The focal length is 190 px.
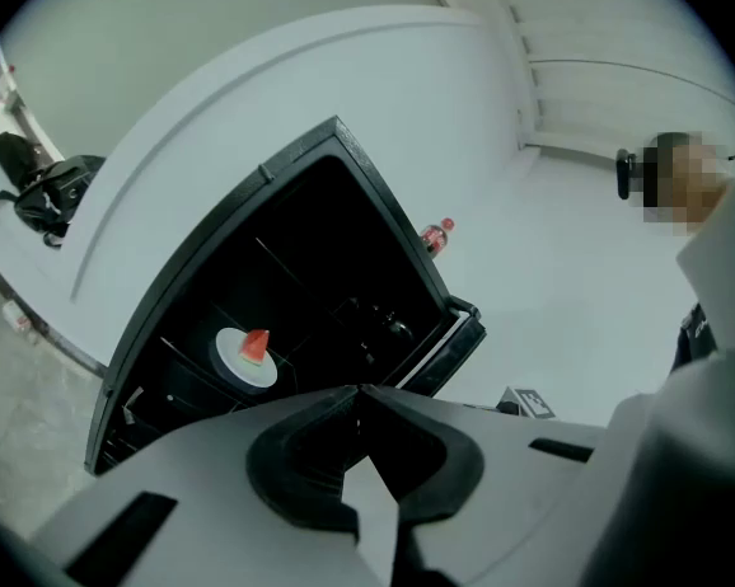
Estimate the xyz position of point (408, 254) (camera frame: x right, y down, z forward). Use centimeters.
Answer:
(6.4, -6.0, 28.9)

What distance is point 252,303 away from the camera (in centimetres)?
48.7

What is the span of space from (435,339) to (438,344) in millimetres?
10

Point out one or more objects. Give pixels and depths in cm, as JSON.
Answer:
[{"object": "plate", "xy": [251, 371], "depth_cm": 34.1}]

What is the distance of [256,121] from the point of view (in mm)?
364

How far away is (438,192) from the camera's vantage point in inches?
29.12

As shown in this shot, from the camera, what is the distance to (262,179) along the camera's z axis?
0.177 metres

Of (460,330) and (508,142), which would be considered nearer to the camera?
(460,330)

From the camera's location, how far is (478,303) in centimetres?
72.1

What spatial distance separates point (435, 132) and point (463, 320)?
30.54 inches

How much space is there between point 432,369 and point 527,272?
707 millimetres

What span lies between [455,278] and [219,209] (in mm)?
853

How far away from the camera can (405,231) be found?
0.269 meters

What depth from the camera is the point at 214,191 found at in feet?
1.252

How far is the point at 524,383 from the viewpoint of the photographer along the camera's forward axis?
1.648ft

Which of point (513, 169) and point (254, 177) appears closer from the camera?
point (254, 177)

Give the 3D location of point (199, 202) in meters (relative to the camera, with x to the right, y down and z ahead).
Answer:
(-0.438, -0.237, 0.371)

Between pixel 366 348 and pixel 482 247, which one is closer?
pixel 366 348
